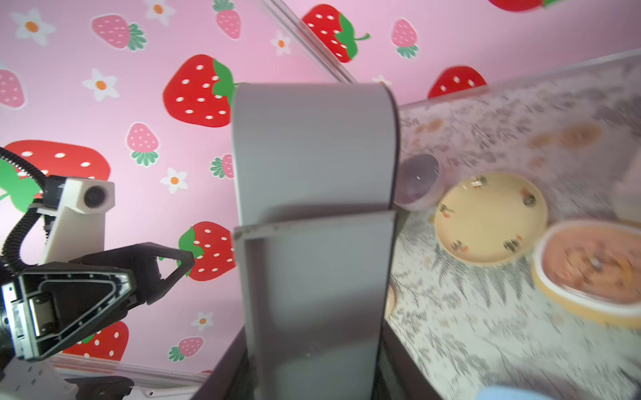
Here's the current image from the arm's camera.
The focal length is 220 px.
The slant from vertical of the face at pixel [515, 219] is 86 degrees.
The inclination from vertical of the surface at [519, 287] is 90 degrees.
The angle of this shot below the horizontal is 28 degrees.
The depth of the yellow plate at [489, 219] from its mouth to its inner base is 0.012 m.
